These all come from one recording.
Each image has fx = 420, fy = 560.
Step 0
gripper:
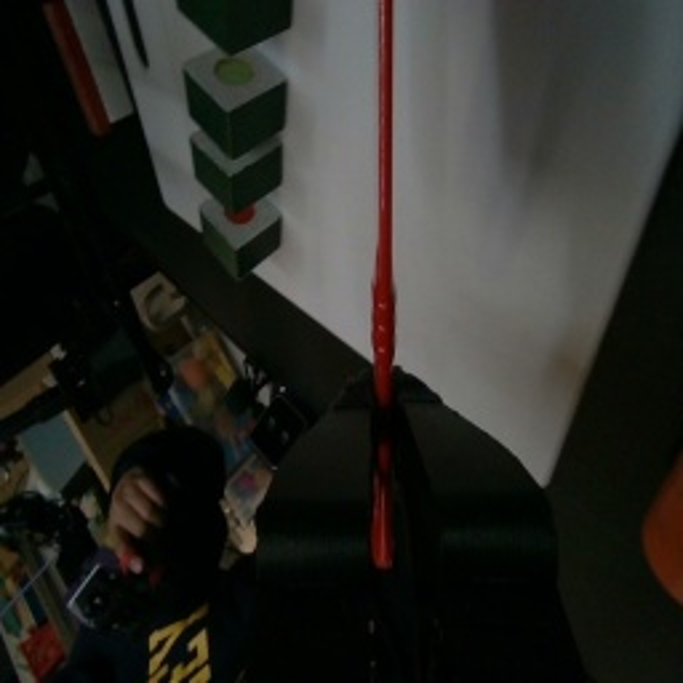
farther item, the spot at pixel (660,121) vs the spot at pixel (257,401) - The spot at pixel (257,401).
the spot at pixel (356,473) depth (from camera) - 8.4 cm.
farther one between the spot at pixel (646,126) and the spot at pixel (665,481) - The spot at pixel (665,481).
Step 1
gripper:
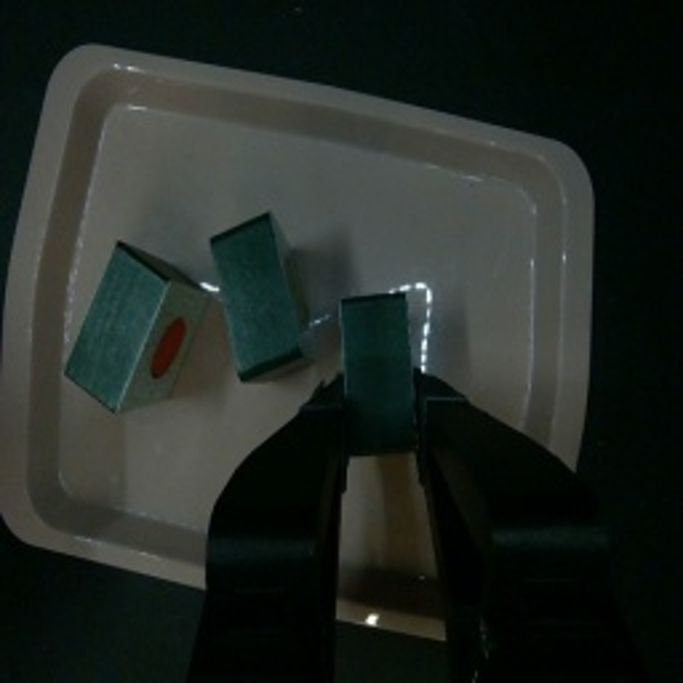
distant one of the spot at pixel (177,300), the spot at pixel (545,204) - The spot at pixel (545,204).
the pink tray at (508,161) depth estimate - 16.5 cm.
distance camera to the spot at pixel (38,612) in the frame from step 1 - 16.9 cm.
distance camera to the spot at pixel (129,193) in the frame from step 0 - 44.1 cm.
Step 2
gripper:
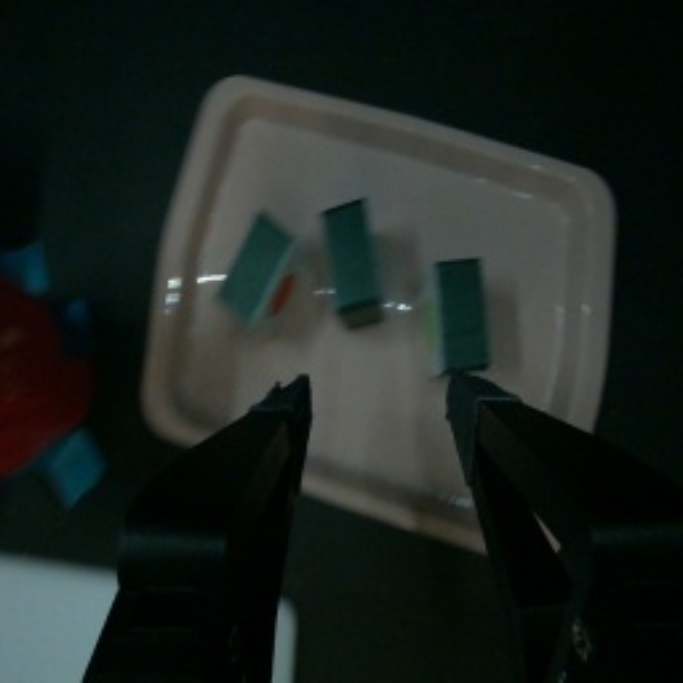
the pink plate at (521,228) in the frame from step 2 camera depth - 24.2 cm.
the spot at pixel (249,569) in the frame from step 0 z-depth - 63.7 cm.
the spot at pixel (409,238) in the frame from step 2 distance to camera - 25.0 cm.
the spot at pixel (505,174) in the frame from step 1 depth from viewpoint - 16.9 cm.
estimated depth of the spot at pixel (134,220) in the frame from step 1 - 17.0 cm.
